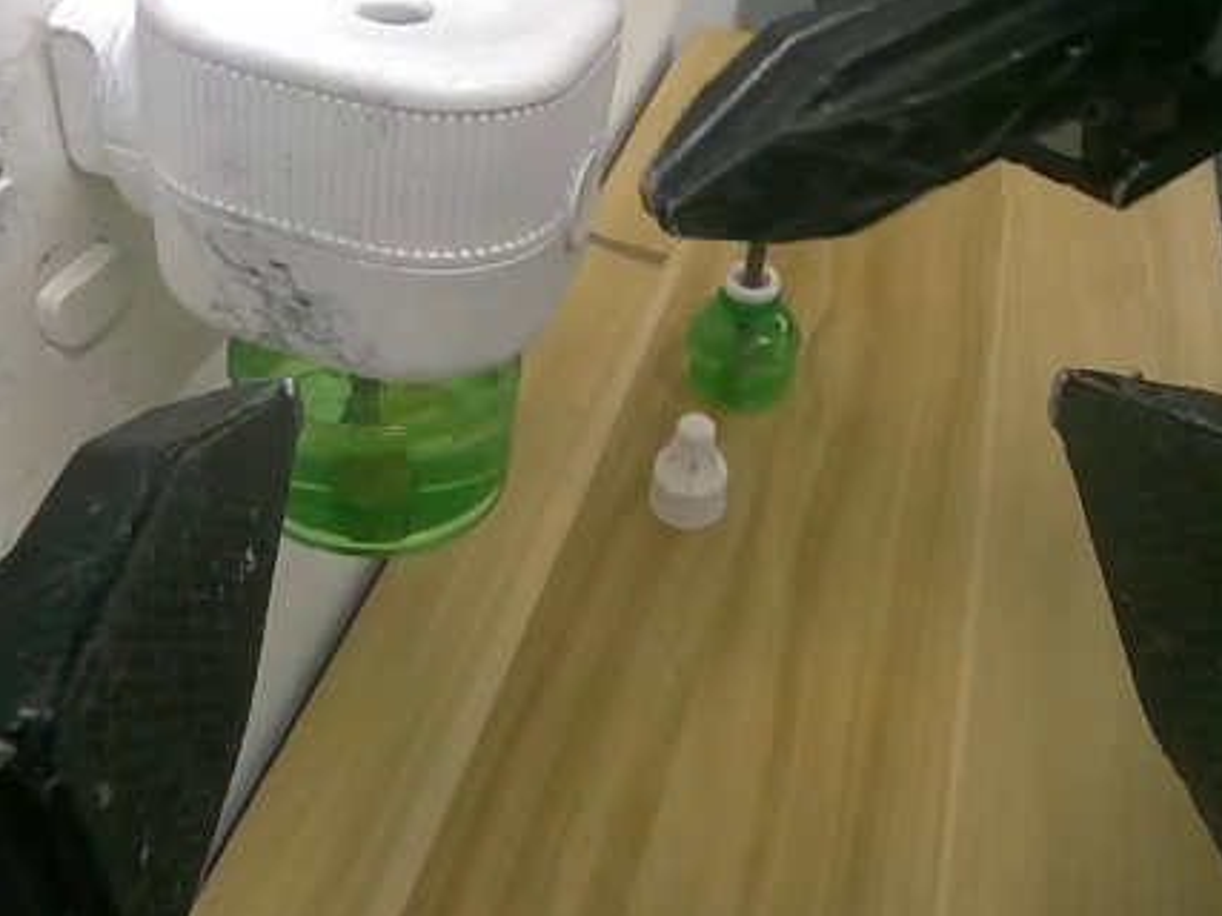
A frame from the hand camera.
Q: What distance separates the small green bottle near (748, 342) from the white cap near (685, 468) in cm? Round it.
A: approx. 6cm
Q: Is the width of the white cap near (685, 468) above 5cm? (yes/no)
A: no
